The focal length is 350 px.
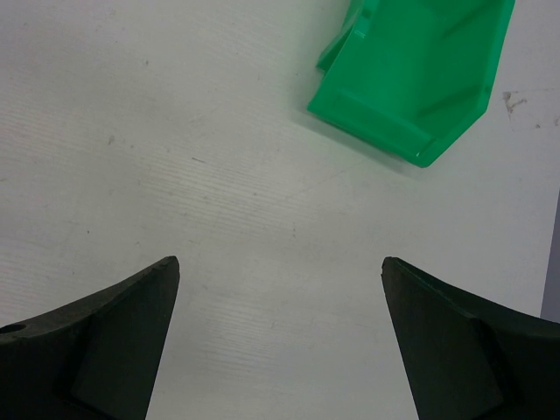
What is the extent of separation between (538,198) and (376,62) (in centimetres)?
22.9

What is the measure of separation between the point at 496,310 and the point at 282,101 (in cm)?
23.9

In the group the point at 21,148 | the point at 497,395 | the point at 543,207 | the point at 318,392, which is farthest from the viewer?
the point at 543,207

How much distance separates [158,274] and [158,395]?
0.564ft

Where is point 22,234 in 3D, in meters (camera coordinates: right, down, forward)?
(-0.177, 0.013, 0.227)

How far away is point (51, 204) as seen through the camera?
232mm

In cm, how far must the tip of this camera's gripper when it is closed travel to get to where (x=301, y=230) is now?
13.6

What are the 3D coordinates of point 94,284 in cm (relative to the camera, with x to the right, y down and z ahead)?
(-13.4, 4.8, 23.8)

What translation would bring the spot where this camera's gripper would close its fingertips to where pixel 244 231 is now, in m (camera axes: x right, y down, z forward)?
(-0.032, -0.005, 0.122)

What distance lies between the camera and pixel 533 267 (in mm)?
357

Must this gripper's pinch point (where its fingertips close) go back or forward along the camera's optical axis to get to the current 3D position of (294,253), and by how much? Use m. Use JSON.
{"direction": "forward", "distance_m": 0.133}

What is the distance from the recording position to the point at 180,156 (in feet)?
0.852

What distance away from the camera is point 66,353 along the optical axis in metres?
0.071

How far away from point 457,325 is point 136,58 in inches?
10.63

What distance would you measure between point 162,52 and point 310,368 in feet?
0.902

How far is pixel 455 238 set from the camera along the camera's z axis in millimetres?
330

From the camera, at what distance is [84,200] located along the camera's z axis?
0.783ft

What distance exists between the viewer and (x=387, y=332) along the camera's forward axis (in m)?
0.303

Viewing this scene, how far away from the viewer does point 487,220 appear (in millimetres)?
343

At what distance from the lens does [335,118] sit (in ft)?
0.892

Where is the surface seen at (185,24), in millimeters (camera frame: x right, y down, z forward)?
(-79, -148, 265)

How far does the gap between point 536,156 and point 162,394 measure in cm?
42.6

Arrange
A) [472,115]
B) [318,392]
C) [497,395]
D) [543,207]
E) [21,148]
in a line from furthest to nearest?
[543,207]
[318,392]
[472,115]
[21,148]
[497,395]

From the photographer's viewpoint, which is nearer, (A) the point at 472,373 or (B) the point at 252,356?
(A) the point at 472,373

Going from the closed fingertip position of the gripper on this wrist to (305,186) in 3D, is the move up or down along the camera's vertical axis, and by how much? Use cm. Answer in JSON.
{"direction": "up", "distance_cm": 4.2}

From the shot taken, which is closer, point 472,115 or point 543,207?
point 472,115

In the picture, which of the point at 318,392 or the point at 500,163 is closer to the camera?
the point at 318,392
